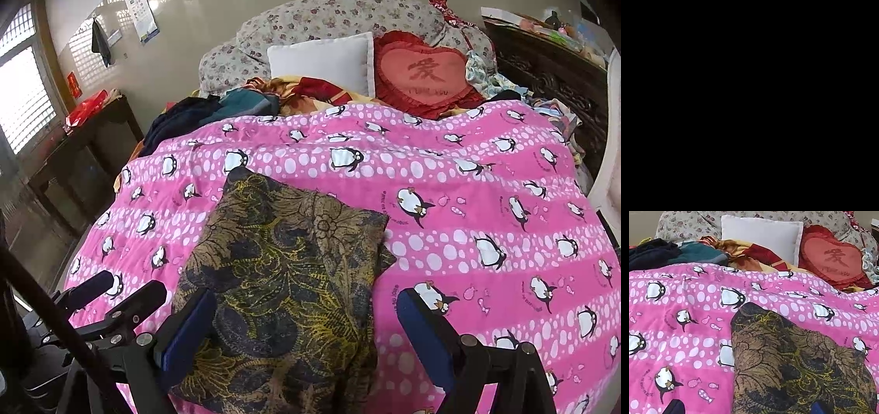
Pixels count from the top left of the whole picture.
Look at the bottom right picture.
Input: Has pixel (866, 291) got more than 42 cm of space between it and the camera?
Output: Yes.
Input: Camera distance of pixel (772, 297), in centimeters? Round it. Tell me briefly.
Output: Looks like 38 cm.
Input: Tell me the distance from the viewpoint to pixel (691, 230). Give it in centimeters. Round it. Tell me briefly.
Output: Close to 87 cm.
